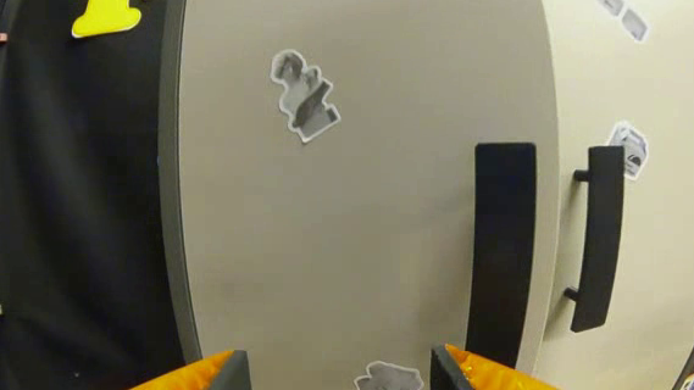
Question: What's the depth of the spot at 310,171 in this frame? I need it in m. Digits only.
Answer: 0.240

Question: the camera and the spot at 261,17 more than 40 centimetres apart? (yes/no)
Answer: No.

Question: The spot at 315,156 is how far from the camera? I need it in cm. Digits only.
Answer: 23.8

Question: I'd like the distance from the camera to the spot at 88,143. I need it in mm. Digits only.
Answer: 726

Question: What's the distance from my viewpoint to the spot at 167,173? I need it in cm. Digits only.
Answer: 28.0

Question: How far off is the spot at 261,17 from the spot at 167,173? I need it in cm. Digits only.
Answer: 15.1

